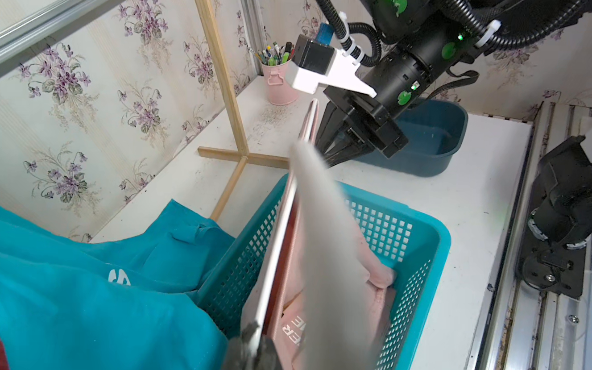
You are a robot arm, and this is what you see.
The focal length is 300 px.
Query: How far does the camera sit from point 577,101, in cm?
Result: 69.8 cm
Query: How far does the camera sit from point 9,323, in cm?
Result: 10.2 cm
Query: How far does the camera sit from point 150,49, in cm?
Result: 67.1 cm
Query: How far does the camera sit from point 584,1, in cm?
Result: 27.1 cm
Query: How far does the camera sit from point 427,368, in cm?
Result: 43.4 cm
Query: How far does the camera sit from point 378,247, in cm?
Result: 51.9 cm
